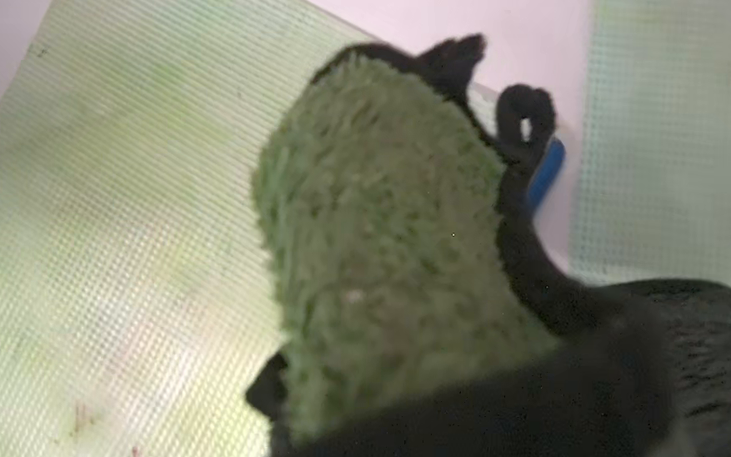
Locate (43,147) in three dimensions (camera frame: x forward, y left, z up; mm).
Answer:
(267, 144, 36)

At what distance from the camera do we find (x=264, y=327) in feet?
0.777

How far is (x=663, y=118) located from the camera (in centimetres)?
20.1

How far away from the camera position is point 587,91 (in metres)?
0.209

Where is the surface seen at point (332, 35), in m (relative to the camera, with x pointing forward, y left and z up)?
(0.236, 0.013, 0.077)

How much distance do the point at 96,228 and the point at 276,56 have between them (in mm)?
106

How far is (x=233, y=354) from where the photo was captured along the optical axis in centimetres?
23.9

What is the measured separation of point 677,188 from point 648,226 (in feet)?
0.056

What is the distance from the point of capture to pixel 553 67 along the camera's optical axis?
0.212m

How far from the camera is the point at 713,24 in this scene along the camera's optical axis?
197 millimetres

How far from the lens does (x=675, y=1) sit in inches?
7.92

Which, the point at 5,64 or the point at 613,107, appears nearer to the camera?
the point at 613,107

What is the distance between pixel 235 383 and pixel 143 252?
66mm

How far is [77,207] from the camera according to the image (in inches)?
10.26

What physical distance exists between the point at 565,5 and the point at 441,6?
50mm

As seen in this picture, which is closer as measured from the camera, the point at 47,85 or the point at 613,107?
the point at 613,107

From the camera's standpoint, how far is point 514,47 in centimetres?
21.7

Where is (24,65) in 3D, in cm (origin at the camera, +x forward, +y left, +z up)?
(27.2, 15.7, 7.2)

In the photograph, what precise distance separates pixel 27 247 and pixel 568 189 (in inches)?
9.24
